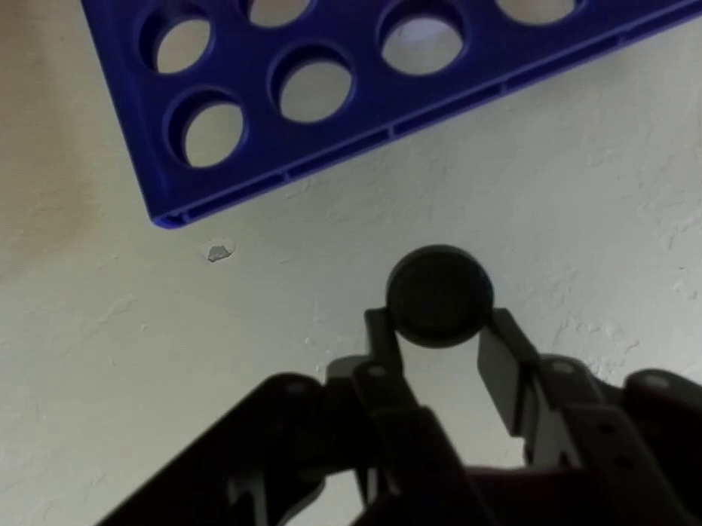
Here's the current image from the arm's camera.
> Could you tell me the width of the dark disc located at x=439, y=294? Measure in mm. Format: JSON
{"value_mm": 32}
